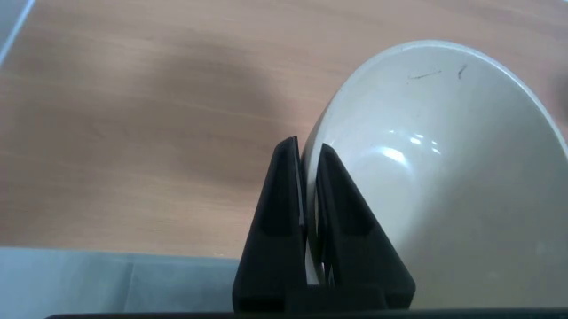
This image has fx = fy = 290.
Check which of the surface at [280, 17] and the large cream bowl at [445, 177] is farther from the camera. The surface at [280, 17].
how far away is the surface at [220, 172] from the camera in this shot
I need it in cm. I'd estimate 30.5 cm.
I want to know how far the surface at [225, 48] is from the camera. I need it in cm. Roughly 34.5 cm.
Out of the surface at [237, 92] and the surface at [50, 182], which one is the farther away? Looks like the surface at [237, 92].
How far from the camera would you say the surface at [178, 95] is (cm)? It's roughly 31.6 cm from the lens.
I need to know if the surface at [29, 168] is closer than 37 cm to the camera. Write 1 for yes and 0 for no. 1
